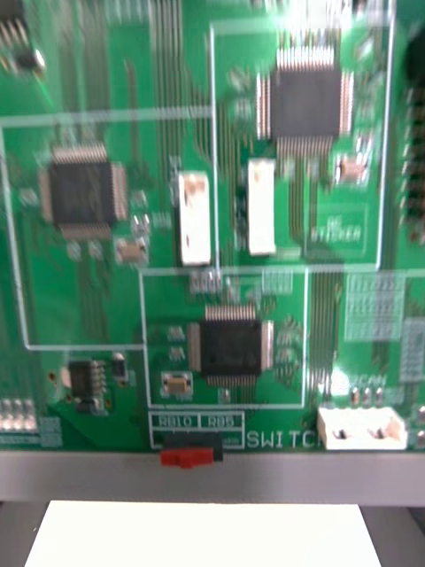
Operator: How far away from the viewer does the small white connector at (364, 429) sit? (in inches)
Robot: Depth: 2.2in.
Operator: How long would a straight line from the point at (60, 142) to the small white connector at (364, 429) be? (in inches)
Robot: Roughly 2.6in.
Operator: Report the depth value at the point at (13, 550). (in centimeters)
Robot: It's 7.8cm away.
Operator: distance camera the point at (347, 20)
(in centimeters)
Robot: About 4.7cm from the camera.
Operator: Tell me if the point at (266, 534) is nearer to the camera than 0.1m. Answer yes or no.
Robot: no
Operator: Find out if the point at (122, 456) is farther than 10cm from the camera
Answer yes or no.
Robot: no
